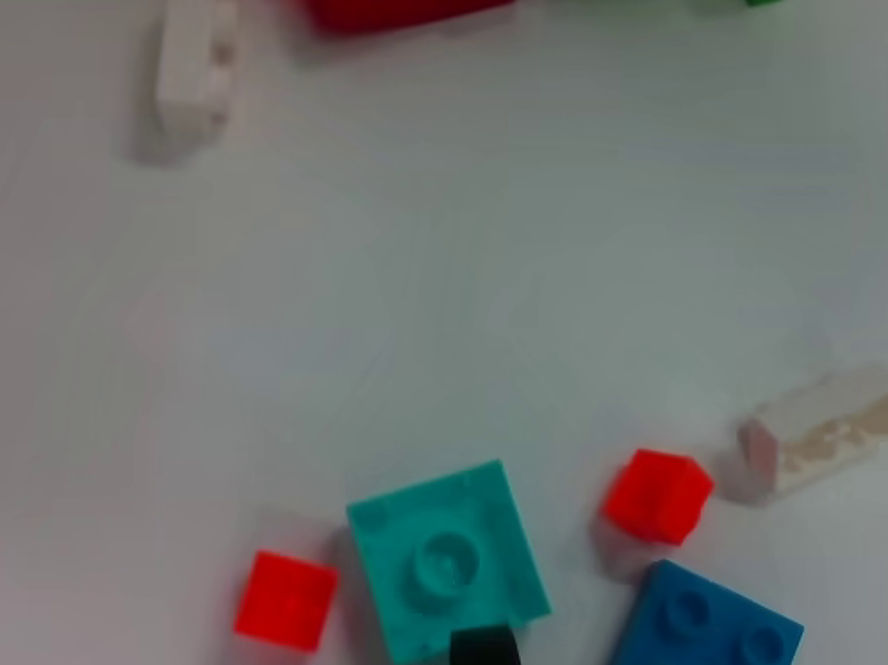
For this image, determine the depth of the red block at <287, 596>. (in centimeters) Answer: Roughly 19.9 cm.
What's the grasp width for the red block at <287, 596>? (in centimeters) Answer: Roughly 1.5 cm.
